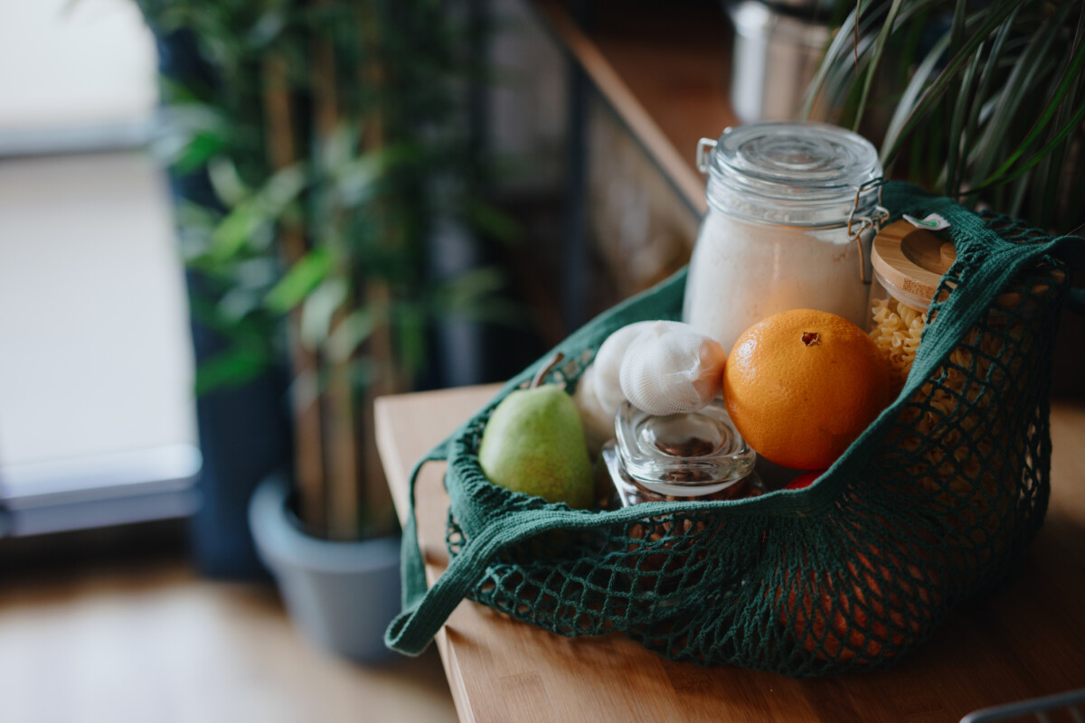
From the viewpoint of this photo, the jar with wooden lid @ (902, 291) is 0.746 meters away.
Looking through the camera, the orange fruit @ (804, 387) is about 0.727 meters away.
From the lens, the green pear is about 0.792 meters away.
